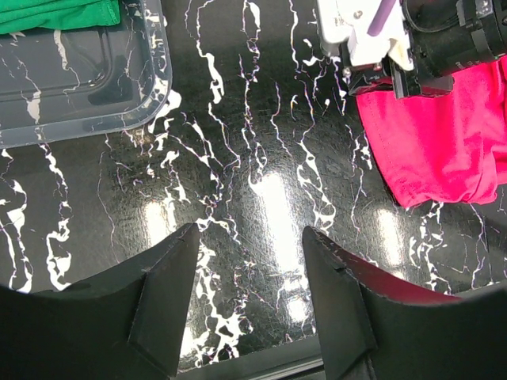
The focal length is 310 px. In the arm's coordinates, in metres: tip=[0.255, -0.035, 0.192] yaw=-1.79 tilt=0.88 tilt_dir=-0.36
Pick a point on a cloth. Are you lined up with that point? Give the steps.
Cloth: pixel (20, 15)
Going straight down, the gripper lands at: (224, 210)
Offset right in the picture ≈ -0.187 m
Offset up in the picture ≈ 0.178 m
Picture right, in the arm's axes = (cos(yaw), sin(yaw)) = (cos(-1.79), sin(-1.79)) = (-0.217, -0.976)
Picture up, in the arm's axes = (-sin(yaw), cos(yaw)) = (0.976, -0.217)
Move = offset right × picture right + offset up × picture up = -0.187 × (-0.217, -0.976) + 0.178 × (0.976, -0.217) = (0.214, 0.144) m
New position = tip + move = (0.255, -0.035) + (0.214, 0.144) = (0.469, 0.109) m
Length of the move = √(0.214² + 0.144²) = 0.258 m
Lined up (within 0.02 m)? 0.258 ≥ 0.02, so no
